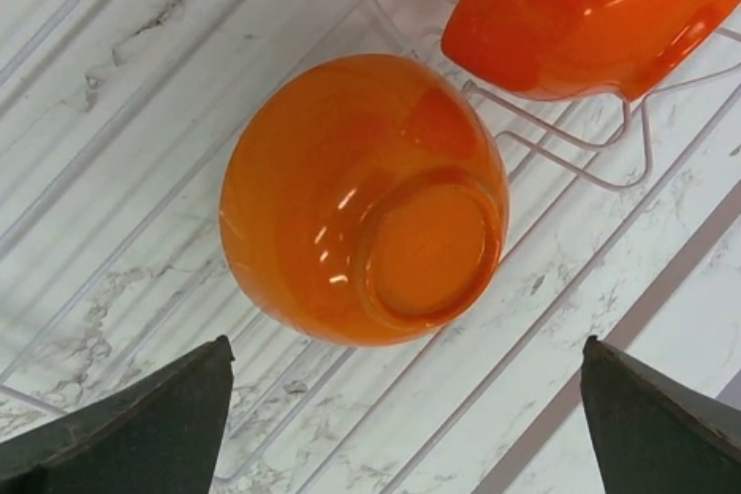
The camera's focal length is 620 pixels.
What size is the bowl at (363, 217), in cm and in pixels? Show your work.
Physical span ≈ 10.3 cm
Opposite edges: (364, 56), (364, 344)
Span in pixels = 344 - 56 = 288 px
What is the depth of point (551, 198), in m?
0.341
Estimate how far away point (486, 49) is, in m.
0.189
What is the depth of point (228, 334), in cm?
27.4
